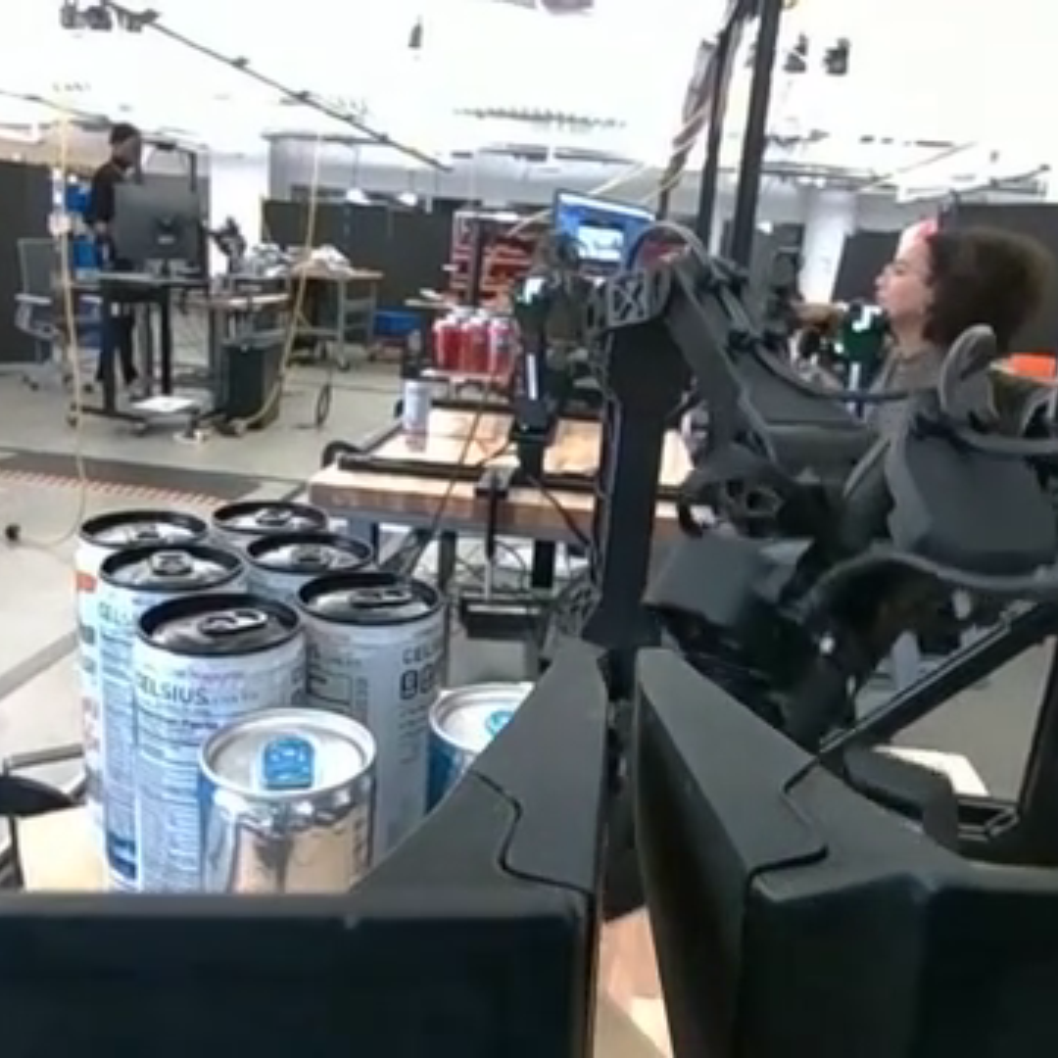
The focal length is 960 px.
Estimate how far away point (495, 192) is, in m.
5.27
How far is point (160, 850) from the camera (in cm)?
32.4
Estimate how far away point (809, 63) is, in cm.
470.6
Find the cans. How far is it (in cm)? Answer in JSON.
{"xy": [236, 739], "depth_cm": 29.2}
